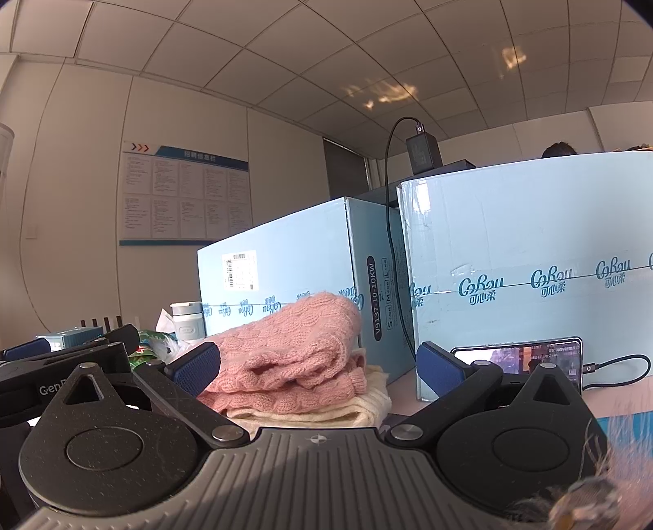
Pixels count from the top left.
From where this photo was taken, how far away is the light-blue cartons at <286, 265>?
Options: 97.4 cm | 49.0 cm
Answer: 49.0 cm
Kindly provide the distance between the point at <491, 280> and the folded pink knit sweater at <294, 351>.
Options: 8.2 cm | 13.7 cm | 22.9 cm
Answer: 22.9 cm
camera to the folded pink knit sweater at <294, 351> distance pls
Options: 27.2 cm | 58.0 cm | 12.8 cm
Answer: 27.2 cm
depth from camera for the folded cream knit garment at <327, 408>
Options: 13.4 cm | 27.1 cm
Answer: 27.1 cm
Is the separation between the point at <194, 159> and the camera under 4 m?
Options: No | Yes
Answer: Yes
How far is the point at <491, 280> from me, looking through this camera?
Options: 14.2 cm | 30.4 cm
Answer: 30.4 cm
